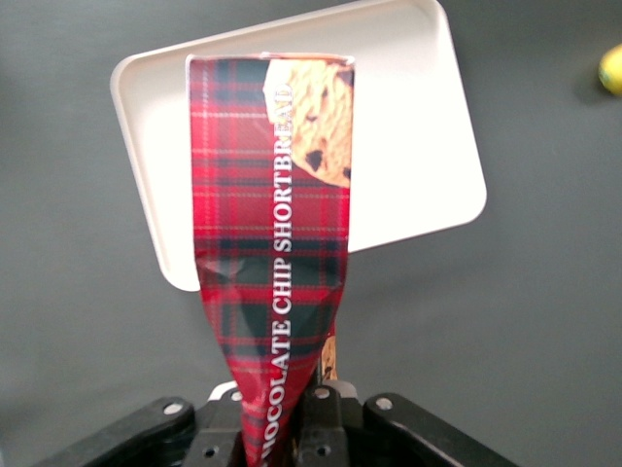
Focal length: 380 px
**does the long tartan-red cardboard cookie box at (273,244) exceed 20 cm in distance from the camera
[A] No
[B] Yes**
[A]

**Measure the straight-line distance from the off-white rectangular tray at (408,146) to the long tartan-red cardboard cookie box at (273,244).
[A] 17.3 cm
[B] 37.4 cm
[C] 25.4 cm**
[B]

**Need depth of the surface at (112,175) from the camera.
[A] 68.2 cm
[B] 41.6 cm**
[B]

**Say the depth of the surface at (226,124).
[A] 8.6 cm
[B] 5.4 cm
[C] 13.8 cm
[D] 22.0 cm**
[A]

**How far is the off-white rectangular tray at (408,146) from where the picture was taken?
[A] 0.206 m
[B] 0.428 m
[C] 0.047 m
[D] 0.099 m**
[B]

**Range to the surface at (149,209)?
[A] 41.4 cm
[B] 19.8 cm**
[A]

